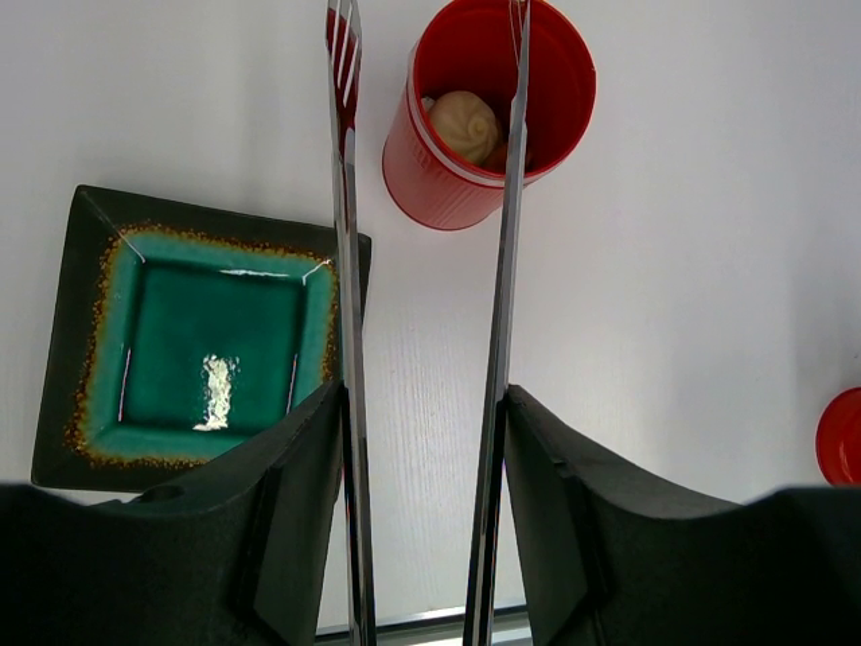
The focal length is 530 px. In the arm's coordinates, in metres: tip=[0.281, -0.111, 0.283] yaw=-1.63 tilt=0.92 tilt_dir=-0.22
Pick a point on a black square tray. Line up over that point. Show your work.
Black square tray: pixel (82, 271)
Where the gripper would land: (356, 362)
Error right in the image ≈ -0.190 m
Error up in the image ≈ 0.062 m
Image right, in the arm's axes = (cos(yaw), sin(yaw)) = (cos(-1.63), sin(-1.63)) = (-0.059, -0.998)
Image up, in the arm's axes = (-sin(yaw), cos(yaw)) = (0.998, -0.059)
Move = error right * image right + error up * image up = -0.190 * (-0.059, -0.998) + 0.062 * (0.998, -0.059) = (0.073, 0.186) m
New position = tip + move = (0.281, -0.111) + (0.073, 0.186) = (0.354, 0.075) m
Distance to move = sqrt(0.073^2 + 0.186^2) = 0.200 m
Lined up before moving (within 0.02 m)? 0.200 >= 0.02, so no
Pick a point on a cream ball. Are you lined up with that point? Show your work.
Cream ball: pixel (463, 127)
Where the gripper would land: (356, 362)
Error right in the image ≈ 0.066 m
Error up in the image ≈ 0.169 m
Image right, in the arm's axes = (cos(yaw), sin(yaw)) = (cos(-1.63), sin(-1.63)) = (-0.059, -0.998)
Image up, in the arm's axes = (-sin(yaw), cos(yaw)) = (0.998, -0.059)
Move = error right * image right + error up * image up = 0.066 * (-0.059, -0.998) + 0.169 * (0.998, -0.059) = (0.165, -0.076) m
New position = tip + move = (0.281, -0.111) + (0.165, -0.076) = (0.446, -0.187) m
Distance to move = sqrt(0.165^2 + (-0.076)^2) = 0.182 m
Lined up (within 0.02 m)? 0.182 >= 0.02, so no
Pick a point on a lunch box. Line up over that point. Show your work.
Lunch box: pixel (416, 176)
Where the gripper would land: (356, 362)
Error right in the image ≈ 0.030 m
Error up in the image ≈ 0.125 m
Image right, in the arm's axes = (cos(yaw), sin(yaw)) = (cos(-1.63), sin(-1.63)) = (-0.059, -0.998)
Image up, in the arm's axes = (-sin(yaw), cos(yaw)) = (0.998, -0.059)
Move = error right * image right + error up * image up = 0.030 * (-0.059, -0.998) + 0.125 * (0.998, -0.059) = (0.123, -0.037) m
New position = tip + move = (0.281, -0.111) + (0.123, -0.037) = (0.404, -0.148) m
Distance to move = sqrt(0.123^2 + (-0.037)^2) = 0.128 m
Lined up before moving (within 0.02 m)? 0.128 >= 0.02, so no
